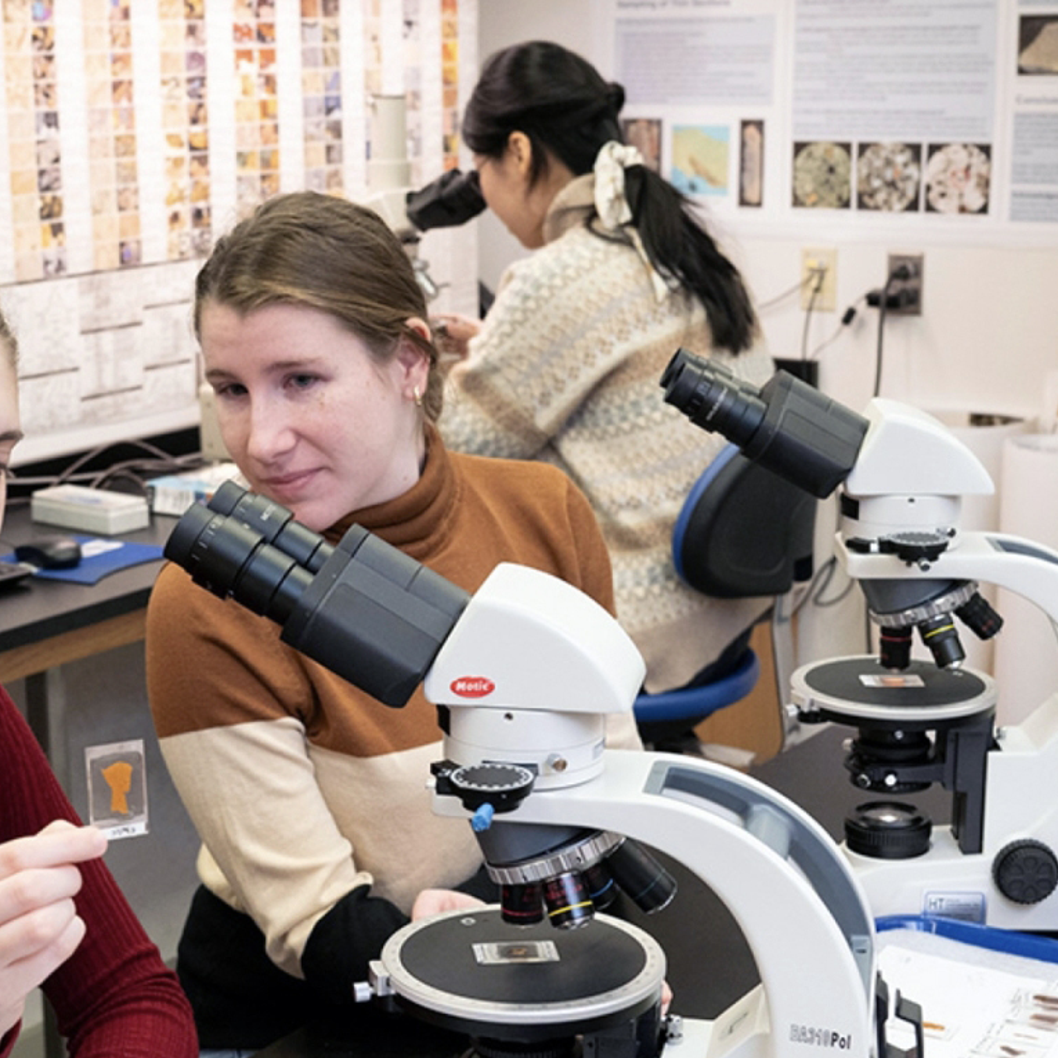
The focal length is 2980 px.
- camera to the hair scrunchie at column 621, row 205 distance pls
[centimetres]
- approx. 351.4 cm
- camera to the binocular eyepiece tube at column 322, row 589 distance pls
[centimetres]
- approx. 176.0 cm
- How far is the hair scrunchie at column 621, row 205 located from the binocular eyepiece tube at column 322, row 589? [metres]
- approx. 1.865 m
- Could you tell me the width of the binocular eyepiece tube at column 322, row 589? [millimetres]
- approx. 80 mm
